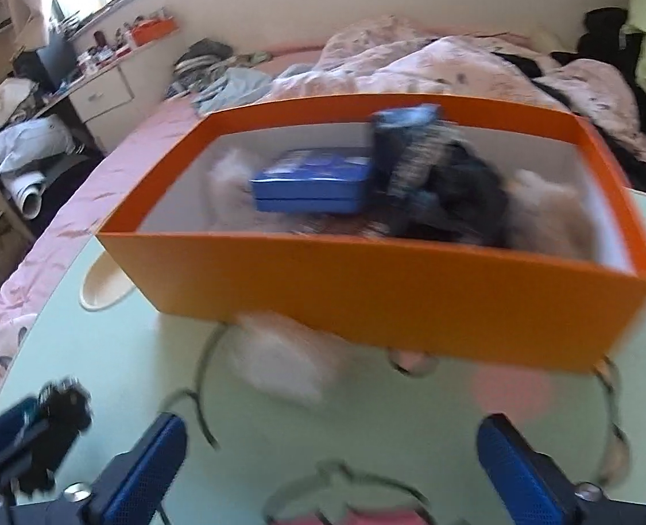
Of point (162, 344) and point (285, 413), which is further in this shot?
point (162, 344)

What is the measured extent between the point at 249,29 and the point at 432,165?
4.556 ft

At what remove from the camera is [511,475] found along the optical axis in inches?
2.83

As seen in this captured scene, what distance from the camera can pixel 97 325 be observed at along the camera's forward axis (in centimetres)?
20.2

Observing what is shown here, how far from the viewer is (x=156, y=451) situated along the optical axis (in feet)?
0.26

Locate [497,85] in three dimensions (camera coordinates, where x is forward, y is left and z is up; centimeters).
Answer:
(38.6, -22.6, 24.4)

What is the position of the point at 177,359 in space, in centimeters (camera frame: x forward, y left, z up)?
(17.0, 7.7, -4.9)

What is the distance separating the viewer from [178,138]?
2.902 feet

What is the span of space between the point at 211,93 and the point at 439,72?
2.762 ft

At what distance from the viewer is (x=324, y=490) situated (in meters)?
0.11

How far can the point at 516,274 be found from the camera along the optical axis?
0.10 m

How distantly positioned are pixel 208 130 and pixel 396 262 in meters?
0.17

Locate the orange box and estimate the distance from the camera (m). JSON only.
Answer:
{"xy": [389, 288], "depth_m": 0.123}

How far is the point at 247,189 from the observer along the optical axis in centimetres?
20.3

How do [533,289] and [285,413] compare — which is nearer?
[533,289]

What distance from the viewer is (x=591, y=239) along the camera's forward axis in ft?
0.44

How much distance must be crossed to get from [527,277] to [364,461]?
0.295 feet

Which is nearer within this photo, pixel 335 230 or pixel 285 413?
pixel 285 413

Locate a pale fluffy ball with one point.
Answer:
[285,362]
